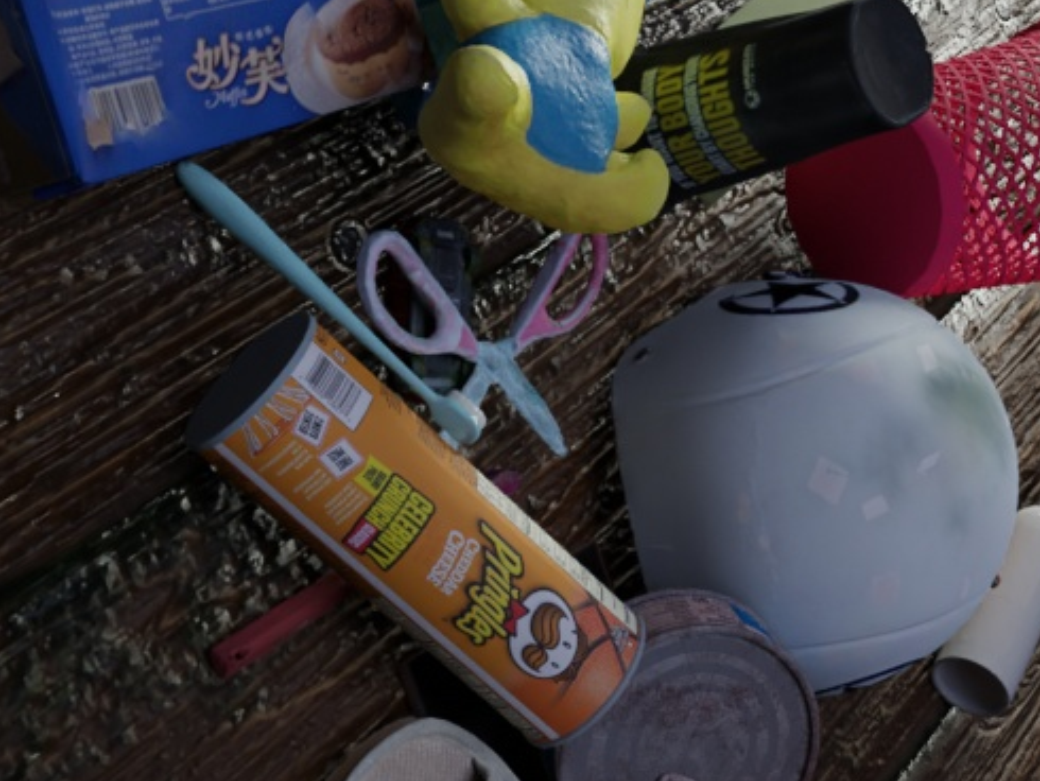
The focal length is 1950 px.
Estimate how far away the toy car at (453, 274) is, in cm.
93.7
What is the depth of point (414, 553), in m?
0.83
